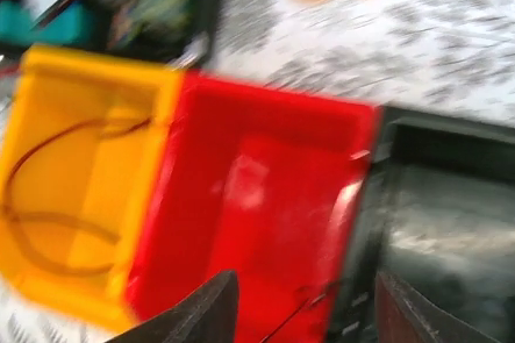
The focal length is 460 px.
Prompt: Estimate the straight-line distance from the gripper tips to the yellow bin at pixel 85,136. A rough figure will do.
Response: Distance is 28 cm.

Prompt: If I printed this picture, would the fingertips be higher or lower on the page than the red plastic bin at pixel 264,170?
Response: In the picture, the fingertips appear lower than the red plastic bin at pixel 264,170.

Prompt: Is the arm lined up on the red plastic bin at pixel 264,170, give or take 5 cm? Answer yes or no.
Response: No

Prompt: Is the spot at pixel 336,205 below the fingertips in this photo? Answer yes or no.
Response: No.

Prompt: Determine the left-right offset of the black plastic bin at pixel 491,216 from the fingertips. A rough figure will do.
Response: Approximately 12 cm to the right.

